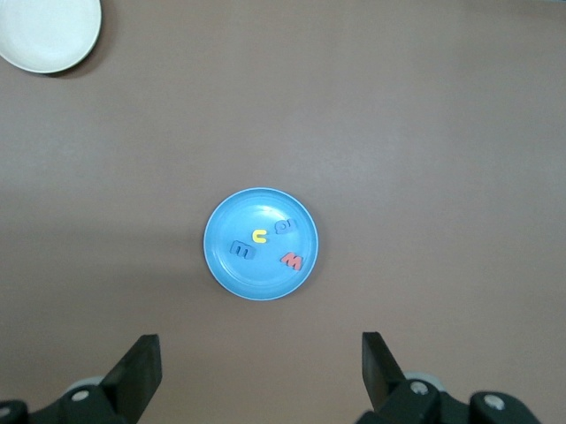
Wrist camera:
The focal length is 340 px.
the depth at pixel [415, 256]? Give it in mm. 619mm
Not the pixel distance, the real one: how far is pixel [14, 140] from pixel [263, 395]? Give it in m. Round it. 0.65m
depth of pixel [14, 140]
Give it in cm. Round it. 60cm
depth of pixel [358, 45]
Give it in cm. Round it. 60cm
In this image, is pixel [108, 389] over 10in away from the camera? no
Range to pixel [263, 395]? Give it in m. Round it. 0.63m
